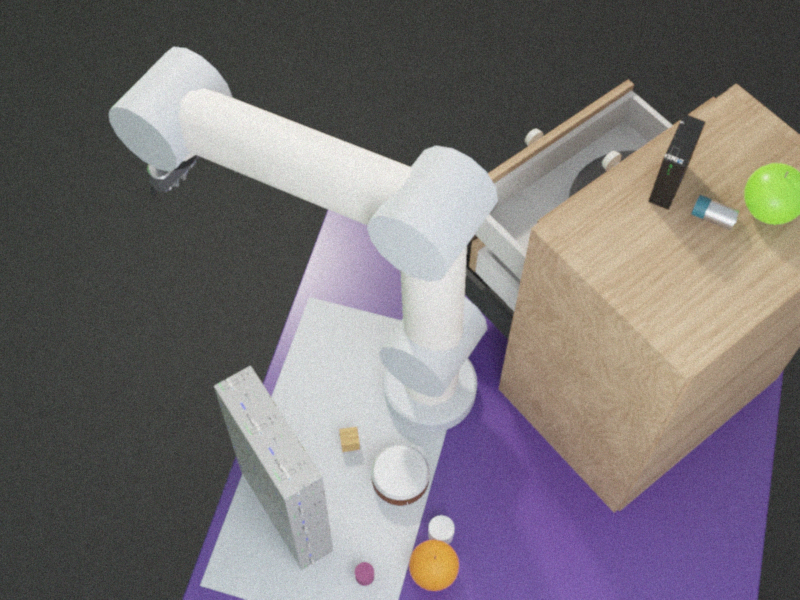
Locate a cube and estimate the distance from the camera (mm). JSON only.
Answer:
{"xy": [349, 439], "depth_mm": 1629}

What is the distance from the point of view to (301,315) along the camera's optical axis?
176.5 cm

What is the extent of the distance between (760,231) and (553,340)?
29.5cm

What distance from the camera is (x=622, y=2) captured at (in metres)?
3.033

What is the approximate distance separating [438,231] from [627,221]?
9.72 inches

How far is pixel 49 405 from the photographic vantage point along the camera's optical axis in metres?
2.415

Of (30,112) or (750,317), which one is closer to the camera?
(750,317)

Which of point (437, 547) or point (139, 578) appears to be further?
point (139, 578)

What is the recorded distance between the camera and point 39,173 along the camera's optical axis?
272.7cm

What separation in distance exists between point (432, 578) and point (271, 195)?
1405mm

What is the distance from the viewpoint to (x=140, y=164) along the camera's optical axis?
2.743 meters

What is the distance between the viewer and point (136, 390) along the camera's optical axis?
7.990 feet

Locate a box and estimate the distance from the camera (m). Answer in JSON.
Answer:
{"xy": [276, 467], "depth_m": 1.321}

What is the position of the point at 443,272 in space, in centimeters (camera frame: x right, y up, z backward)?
(5.0, 3.2, -126.2)

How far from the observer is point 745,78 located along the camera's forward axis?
2.900m

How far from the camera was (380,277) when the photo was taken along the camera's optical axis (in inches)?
70.94

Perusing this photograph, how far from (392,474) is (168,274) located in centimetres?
116.7

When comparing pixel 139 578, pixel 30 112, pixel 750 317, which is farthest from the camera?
pixel 30 112

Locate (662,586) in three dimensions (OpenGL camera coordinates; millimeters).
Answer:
(370, -404, -1553)
